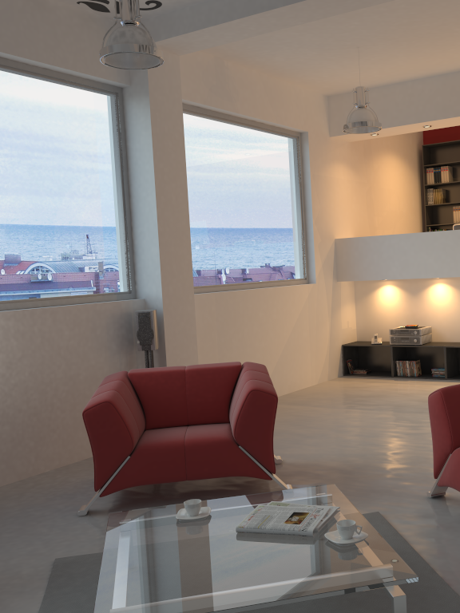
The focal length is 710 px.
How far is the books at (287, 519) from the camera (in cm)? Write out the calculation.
Endpoints: (236, 530), (338, 507)
True span ≈ 45.5 cm
Apparent span = √((338 − 236)² + (530 − 507)²) = 105 px
Distance from the camera = focal length × true span ÷ apparent span = 710 × 45.5 ÷ 105 = 307.7 cm
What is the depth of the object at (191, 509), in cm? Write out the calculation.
Endpoints: (175, 515), (210, 510)
True span ≈ 16.1 cm
Apparent span = √((210 − 175)² + (515 − 510)²) = 35 px
Distance from the camera = focal length × true span ÷ apparent span = 710 × 16.1 ÷ 35 = 326.6 cm
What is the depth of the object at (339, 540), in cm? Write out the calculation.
Endpoints: (324, 535), (368, 535)
True span ≈ 17.8 cm
Apparent span = 368 − 324 = 44 px
Distance from the camera = focal length × true span ÷ apparent span = 710 × 17.8 ÷ 44 = 287.2 cm
